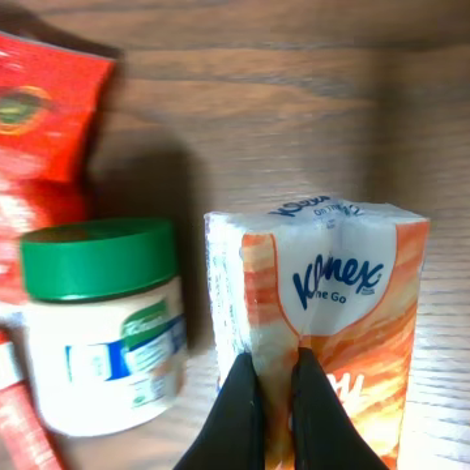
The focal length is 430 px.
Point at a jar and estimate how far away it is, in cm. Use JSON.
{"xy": [103, 312], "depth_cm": 16.4}
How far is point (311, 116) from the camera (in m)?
0.188
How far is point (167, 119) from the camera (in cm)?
20.7
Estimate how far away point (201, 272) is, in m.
0.218
